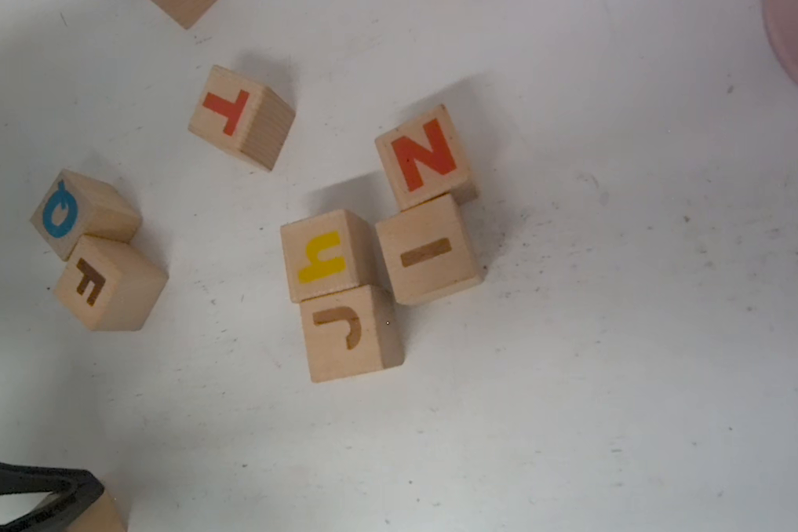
<question>How wide do my fingers need to spread to hold the light-wood letter block near (428, 243), in cm? Use a full sentence.</question>
<answer>The light-wood letter block near (428, 243) has a width of 3.1cm.</answer>
